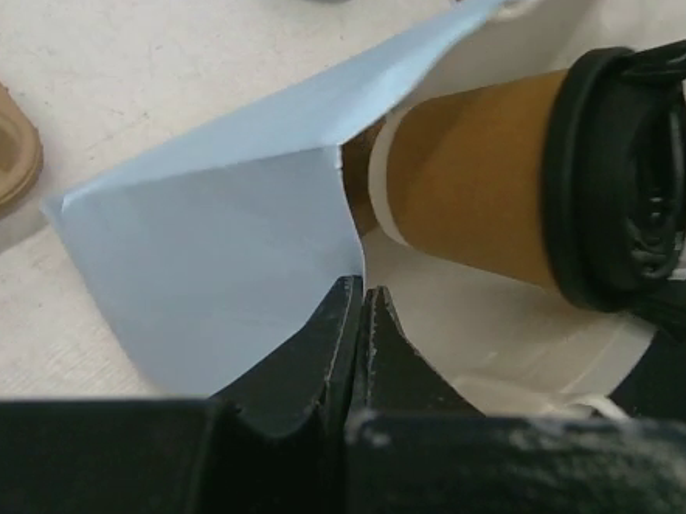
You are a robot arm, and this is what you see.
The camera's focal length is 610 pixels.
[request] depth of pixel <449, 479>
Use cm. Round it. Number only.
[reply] 3
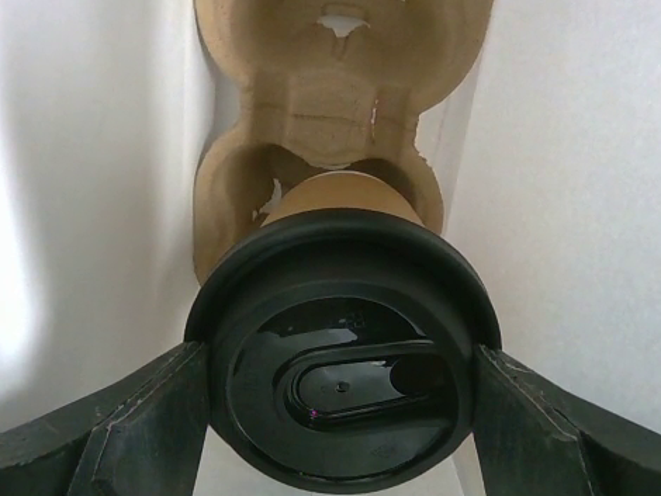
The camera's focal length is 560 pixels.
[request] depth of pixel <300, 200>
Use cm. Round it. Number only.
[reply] 17
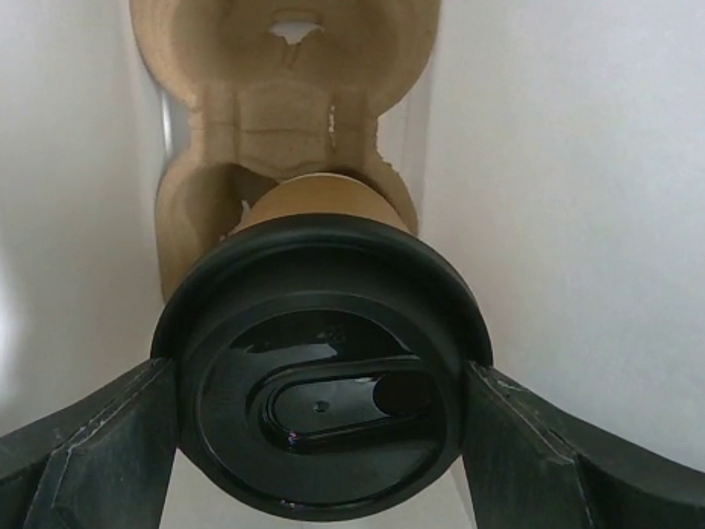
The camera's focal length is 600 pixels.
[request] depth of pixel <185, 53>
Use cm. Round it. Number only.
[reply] 20
